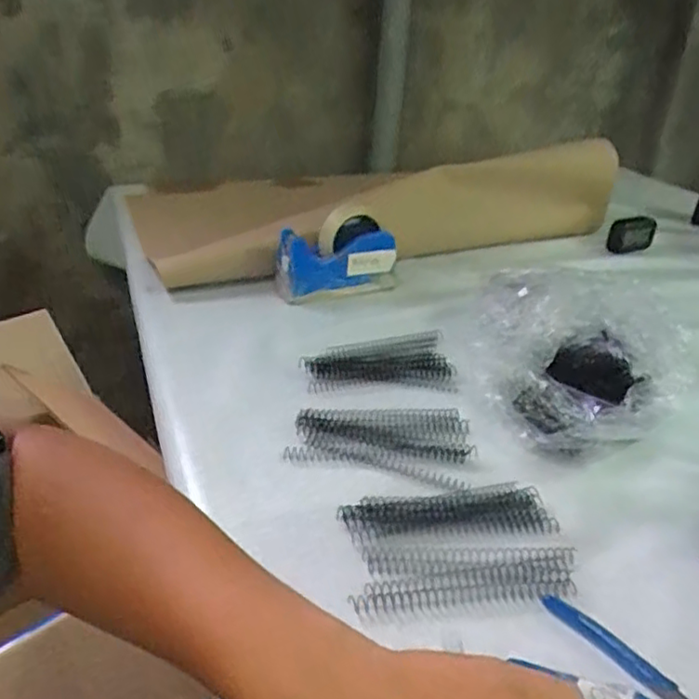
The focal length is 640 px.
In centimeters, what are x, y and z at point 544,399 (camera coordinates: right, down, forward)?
(16.7, 4.3, 54.5)

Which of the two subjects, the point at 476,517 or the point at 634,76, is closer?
the point at 476,517

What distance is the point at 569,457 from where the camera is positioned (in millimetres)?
574

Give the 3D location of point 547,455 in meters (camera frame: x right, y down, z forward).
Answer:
(0.178, 0.096, 0.575)

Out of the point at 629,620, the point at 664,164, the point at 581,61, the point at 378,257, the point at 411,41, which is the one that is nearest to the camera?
the point at 629,620

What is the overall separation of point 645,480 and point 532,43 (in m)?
1.215

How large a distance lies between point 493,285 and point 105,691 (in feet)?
2.047

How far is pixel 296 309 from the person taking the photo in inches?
31.44

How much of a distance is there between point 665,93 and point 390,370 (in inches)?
54.07

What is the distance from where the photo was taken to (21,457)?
29.8 cm

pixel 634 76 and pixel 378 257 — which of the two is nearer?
pixel 378 257

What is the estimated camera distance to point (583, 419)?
53.3cm

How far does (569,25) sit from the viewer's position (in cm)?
148.0

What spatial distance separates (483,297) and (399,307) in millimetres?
111

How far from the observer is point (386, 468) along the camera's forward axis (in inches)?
22.29

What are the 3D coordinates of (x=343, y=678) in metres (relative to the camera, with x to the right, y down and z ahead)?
(-0.002, 0.118, 0.229)

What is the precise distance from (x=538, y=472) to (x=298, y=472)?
8.39 inches

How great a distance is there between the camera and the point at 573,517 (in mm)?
522

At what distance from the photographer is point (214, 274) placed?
84.7 centimetres

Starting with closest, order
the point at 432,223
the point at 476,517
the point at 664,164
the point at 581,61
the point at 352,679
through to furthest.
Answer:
the point at 352,679 < the point at 476,517 < the point at 432,223 < the point at 581,61 < the point at 664,164

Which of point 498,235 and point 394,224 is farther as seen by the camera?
point 498,235

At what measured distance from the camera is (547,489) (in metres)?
0.544

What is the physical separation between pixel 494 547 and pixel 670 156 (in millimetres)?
1589
